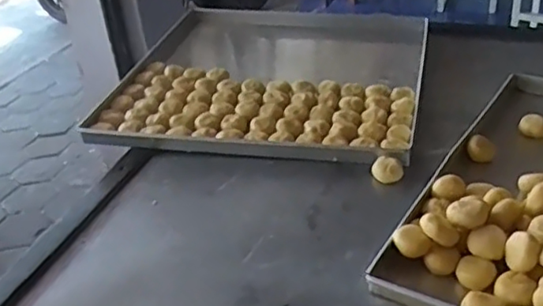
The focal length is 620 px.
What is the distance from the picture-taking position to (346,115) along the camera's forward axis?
3.021ft

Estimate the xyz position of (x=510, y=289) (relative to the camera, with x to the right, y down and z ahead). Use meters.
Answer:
(0.238, 0.135, 0.611)

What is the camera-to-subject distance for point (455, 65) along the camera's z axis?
3.492 ft

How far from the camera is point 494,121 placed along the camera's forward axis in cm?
88.9

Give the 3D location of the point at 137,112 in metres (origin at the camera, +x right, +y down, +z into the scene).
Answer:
(-0.211, -0.063, 0.969)

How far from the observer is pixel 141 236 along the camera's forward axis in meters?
0.743

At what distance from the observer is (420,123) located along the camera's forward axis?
89.2 cm

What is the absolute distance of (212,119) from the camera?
937 mm

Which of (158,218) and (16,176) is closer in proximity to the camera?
(158,218)

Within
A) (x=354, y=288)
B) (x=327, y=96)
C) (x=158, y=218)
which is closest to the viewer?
(x=354, y=288)

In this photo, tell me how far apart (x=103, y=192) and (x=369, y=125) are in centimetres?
38.6

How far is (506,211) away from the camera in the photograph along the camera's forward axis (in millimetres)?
674

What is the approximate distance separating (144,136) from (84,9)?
1156 millimetres

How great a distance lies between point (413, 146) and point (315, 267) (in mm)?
251

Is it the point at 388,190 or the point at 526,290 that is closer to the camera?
the point at 526,290

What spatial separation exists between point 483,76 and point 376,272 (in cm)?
50.4

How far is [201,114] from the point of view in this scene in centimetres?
95.1

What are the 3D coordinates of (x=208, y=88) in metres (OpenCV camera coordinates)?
(-0.104, -0.106, 1.018)

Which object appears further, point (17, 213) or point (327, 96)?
point (17, 213)

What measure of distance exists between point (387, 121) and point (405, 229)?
259 mm

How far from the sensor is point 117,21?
177.2 centimetres

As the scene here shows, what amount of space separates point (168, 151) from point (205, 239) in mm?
214

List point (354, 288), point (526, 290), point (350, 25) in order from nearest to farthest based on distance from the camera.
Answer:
1. point (526, 290)
2. point (354, 288)
3. point (350, 25)
